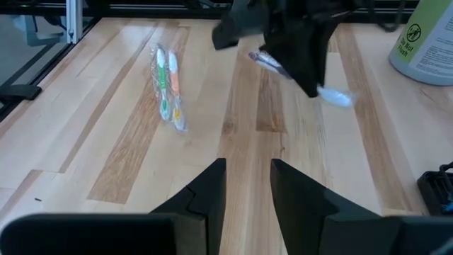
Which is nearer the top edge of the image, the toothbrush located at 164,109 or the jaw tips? The toothbrush located at 164,109 is closer to the top edge than the jaw tips.
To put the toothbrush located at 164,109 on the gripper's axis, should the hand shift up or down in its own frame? For pointing at the toothbrush located at 164,109, the required vertical shift in the gripper frame is down.
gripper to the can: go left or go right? To bring the tool in line with the can, nudge it right.
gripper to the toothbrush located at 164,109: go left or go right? To bring the tool in line with the toothbrush located at 164,109, nudge it left.
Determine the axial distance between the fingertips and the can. In the gripper's forward direction, the gap from the tips to the can measures 23.4cm.
